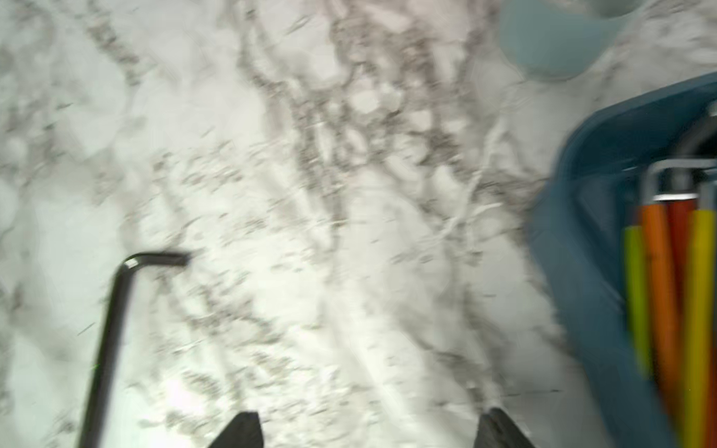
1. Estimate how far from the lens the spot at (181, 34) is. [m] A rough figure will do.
0.30 metres
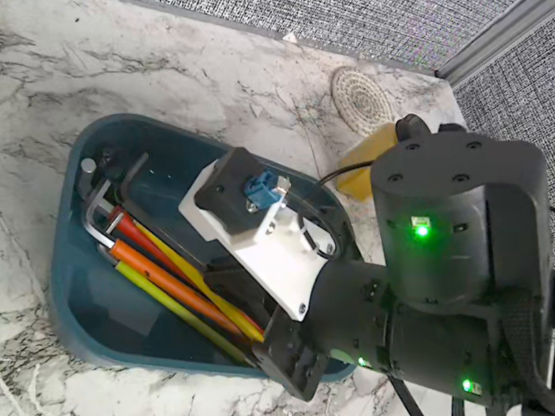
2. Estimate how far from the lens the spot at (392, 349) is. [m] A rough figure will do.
0.25 metres
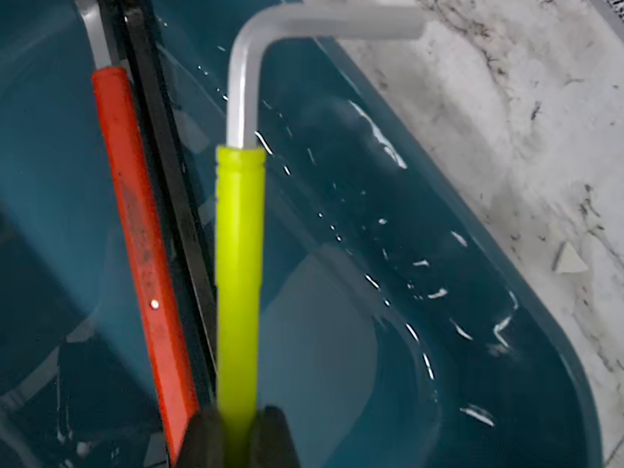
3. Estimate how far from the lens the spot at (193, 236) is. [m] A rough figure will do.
0.19 metres
